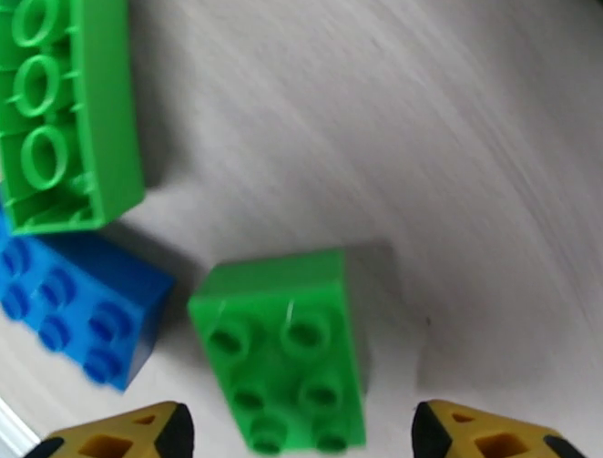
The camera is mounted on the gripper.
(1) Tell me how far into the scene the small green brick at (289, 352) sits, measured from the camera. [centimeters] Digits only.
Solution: 7.0
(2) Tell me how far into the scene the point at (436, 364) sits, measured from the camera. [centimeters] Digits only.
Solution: 9.5
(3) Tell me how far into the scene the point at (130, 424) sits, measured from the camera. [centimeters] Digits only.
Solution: 7.2
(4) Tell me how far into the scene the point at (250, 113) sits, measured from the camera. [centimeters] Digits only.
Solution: 8.0
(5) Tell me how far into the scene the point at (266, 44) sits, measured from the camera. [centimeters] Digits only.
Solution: 7.4
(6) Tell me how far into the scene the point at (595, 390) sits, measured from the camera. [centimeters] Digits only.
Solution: 9.3
